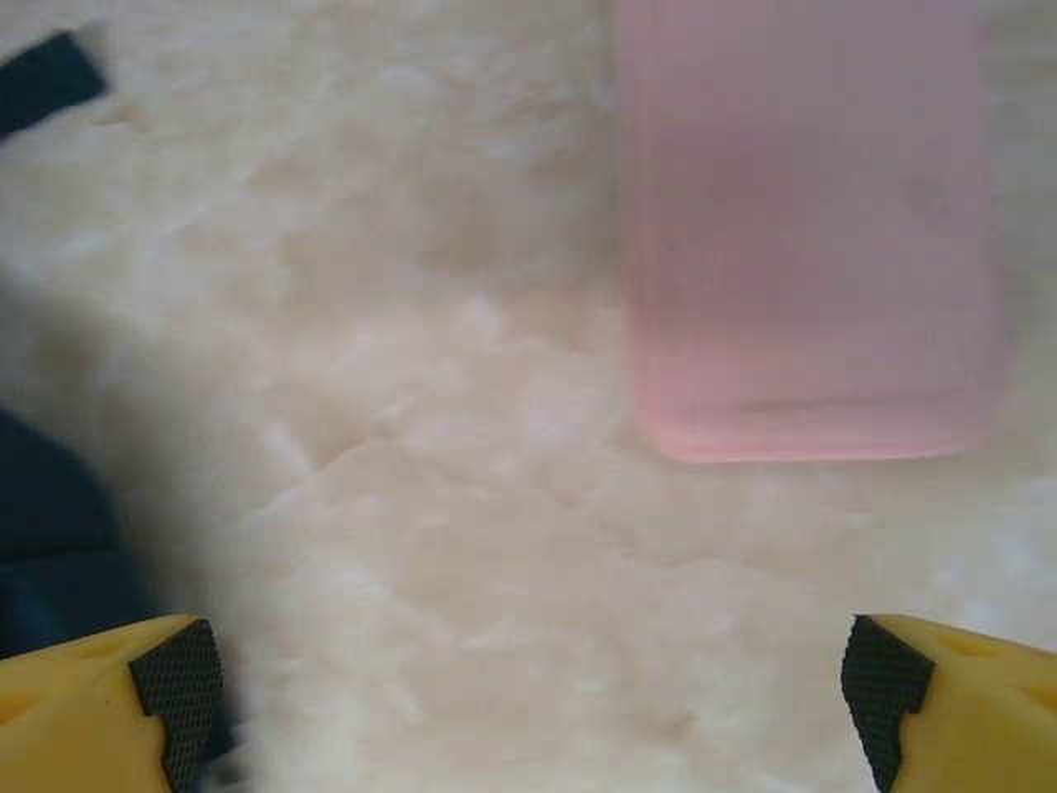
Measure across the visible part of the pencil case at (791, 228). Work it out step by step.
Actual size ≈ 10.3 cm
Edge pixels: (626, 235), (991, 220)
Apparent size = √((991 − 626)² + (235 − 220)²) = 365 px
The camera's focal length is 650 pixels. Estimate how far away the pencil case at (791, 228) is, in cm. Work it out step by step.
Distance = focal length × actual size ÷ apparent size = 650 × 10.3 ÷ 365 = 18.3 cm
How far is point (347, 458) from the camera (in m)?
0.226
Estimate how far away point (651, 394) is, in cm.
20.1
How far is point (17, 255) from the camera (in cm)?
27.7
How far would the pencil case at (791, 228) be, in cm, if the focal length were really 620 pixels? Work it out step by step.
Distance = focal length × actual size ÷ apparent size = 620 × 10.3 ÷ 365 = 17.5 cm
